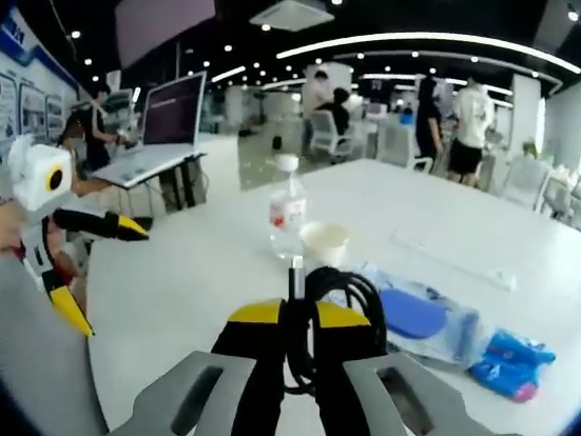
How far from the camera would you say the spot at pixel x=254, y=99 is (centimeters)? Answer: It's roughly 448.7 cm from the lens.
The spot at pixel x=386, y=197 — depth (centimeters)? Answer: About 62.4 cm.
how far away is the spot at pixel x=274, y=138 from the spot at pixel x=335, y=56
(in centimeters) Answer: Somewhere around 241.5 cm.
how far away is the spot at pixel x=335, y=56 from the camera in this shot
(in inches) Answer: Estimated at 156.6 in.
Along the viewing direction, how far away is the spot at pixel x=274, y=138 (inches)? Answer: It's about 190.1 in away.
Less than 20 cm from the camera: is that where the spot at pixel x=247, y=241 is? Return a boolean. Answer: false
